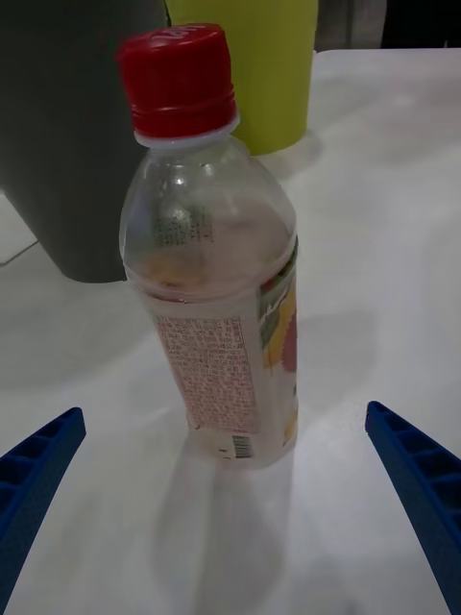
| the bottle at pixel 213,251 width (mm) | 63 |
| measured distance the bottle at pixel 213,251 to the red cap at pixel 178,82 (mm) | 47 |
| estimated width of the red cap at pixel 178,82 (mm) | 29 |
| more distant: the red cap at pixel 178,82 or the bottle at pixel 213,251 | bottle |
